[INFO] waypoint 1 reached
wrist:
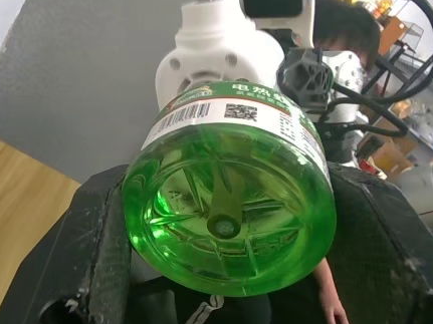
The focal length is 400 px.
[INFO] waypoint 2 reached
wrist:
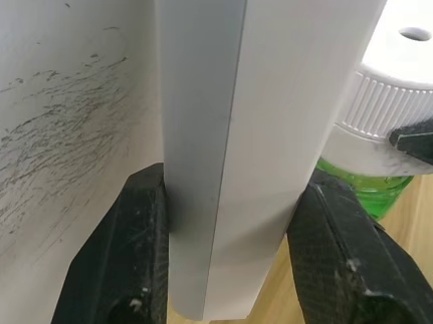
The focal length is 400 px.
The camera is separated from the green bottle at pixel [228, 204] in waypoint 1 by 89 millimetres.
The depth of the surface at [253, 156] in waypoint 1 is 81 millimetres.
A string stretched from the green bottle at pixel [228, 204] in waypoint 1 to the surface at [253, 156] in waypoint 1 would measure 14 millimetres.
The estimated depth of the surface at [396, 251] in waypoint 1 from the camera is 65 millimetres.
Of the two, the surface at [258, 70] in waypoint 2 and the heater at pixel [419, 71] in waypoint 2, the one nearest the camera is the surface at [258, 70] in waypoint 2.
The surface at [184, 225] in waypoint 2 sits 85 millimetres from the camera.
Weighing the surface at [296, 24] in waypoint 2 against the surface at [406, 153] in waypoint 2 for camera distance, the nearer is the surface at [296, 24] in waypoint 2.
